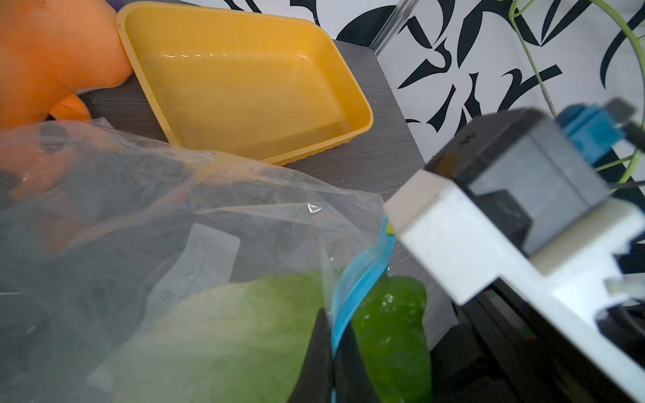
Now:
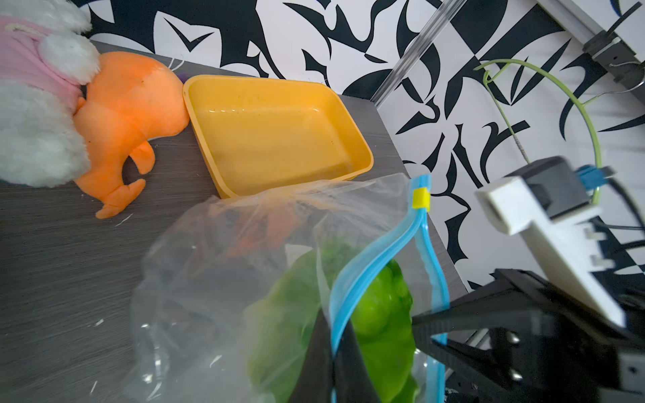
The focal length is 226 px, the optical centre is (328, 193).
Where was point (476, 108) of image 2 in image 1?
[497, 52]
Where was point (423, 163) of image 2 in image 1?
[429, 122]
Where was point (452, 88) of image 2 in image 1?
[468, 27]
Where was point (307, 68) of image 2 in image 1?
[292, 2]
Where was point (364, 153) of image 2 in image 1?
[362, 110]
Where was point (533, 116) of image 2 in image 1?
[568, 58]
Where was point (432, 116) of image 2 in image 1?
[442, 64]
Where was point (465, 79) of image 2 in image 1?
[485, 14]
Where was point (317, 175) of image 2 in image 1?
[307, 137]
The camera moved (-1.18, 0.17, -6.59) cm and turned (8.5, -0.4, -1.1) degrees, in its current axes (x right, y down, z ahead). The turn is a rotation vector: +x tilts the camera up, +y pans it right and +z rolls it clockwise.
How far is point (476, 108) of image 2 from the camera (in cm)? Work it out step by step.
In image 1: (497, 52)
Lens distortion: small, but non-square pixels can throw off triangulation
Estimated depth ≈ 59.5 cm
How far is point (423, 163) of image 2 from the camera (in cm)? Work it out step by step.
In image 1: (429, 122)
Lens distortion: small
Without the rotation = (429, 122) rotated by (-8.5, 0.4, 1.1) degrees = (428, 159)
Parallax in x = 428 − 423 = 5 px, too small to triangulate
Estimated depth ≈ 73.1 cm
